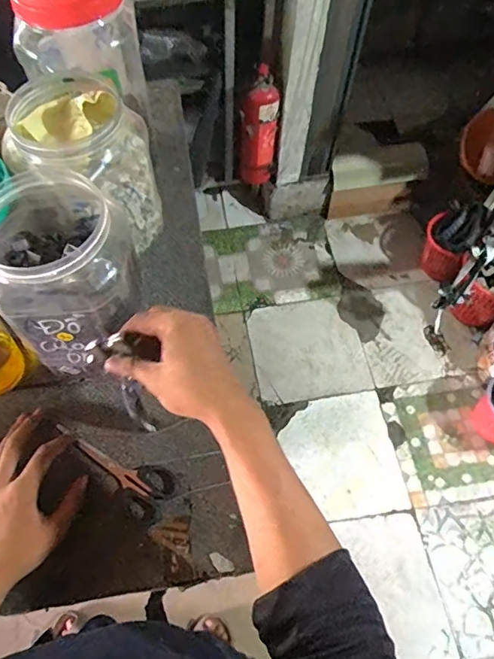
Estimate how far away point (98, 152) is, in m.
0.60
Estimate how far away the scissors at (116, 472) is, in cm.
59.6
